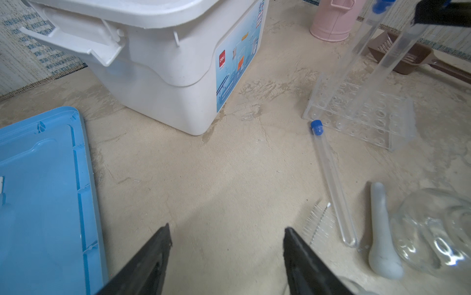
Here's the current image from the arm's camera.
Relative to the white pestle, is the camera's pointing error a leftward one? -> yes
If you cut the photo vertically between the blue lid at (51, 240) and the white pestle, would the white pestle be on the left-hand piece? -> no
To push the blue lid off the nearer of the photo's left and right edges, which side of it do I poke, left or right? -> right
